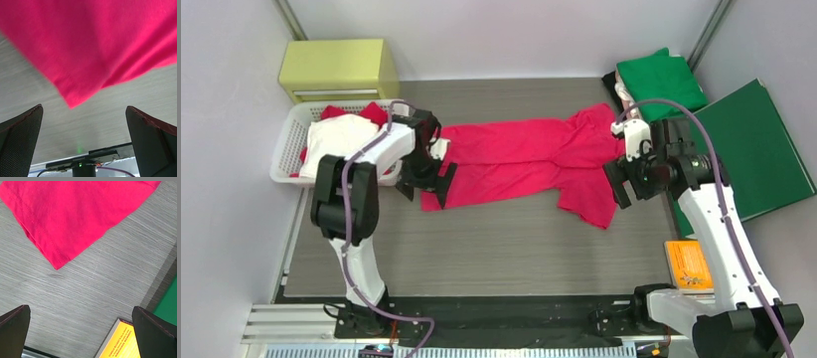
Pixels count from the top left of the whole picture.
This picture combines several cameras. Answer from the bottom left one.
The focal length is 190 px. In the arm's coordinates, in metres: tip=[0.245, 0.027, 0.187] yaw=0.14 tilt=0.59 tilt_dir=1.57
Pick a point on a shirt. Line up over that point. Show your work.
Shirt: pixel (73, 209)
Going straight down, the gripper lands at: (72, 267)
Gap right in the image ≈ 0.003 m
Gap up in the image ≈ 0.090 m
Image right, in the arm's axes = (cos(yaw), sin(yaw)) = (cos(0.14), sin(0.14)) = (0.990, 0.140)
Image up, in the arm's axes = (-sin(yaw), cos(yaw)) = (-0.140, 0.990)
Move = gap right × image right + gap up × image up = 0.003 × (0.990, 0.140) + 0.090 × (-0.140, 0.990) = (-0.010, 0.090) m
Target = tip + move = (0.245, 0.027) + (-0.010, 0.090) = (0.235, 0.117) m
Distance to move = √((-0.010)² + 0.090²) = 0.091 m
Lined up before the move (within 0.02 m)? 0.091 ≥ 0.02, so no
